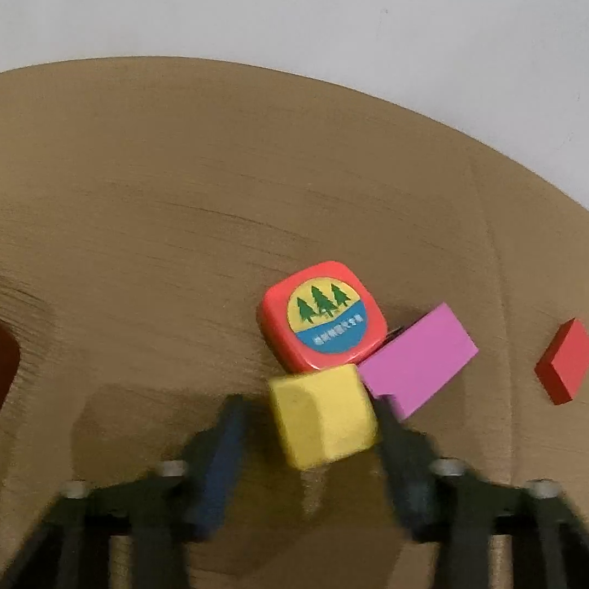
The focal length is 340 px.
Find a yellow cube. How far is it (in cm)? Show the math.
Location: (321, 417)
Edges: (276, 428), (370, 404)
Size in pixels = sqrt((370 - 276)**2 + (428 - 404)**2) = 97 px
Real size ~ 3.4 cm
Distance from the camera = focal length * real size / size in pixels = 340 * 3.4 / 97 = 11.9 cm
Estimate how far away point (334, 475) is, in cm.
13.7
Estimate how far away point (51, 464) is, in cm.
10.5
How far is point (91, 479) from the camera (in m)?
0.110
